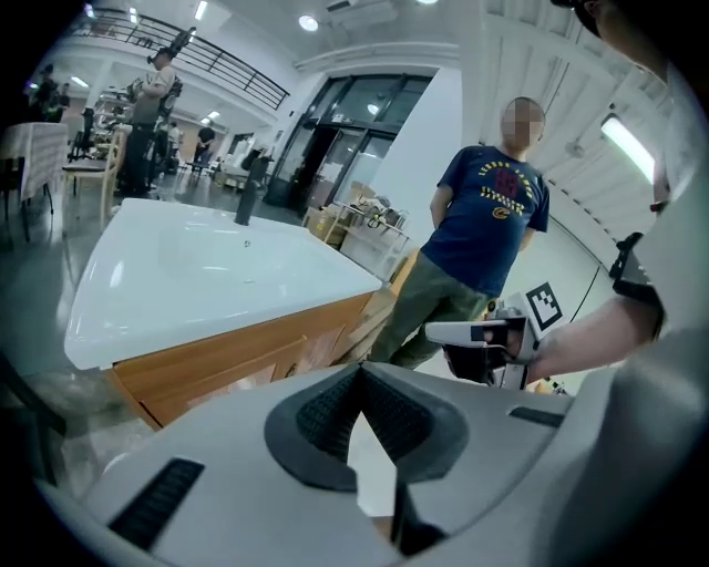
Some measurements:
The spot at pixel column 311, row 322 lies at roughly 0.33 m from the camera.
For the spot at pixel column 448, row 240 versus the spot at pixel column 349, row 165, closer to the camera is the spot at pixel column 448, row 240.
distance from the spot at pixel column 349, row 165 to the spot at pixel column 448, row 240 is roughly 3.43 m
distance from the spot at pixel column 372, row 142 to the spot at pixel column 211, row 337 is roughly 4.11 m
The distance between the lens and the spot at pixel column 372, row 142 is 2.92 m.
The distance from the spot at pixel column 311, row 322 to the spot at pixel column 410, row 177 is 2.80 m.
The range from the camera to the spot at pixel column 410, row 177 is 2.33 m.
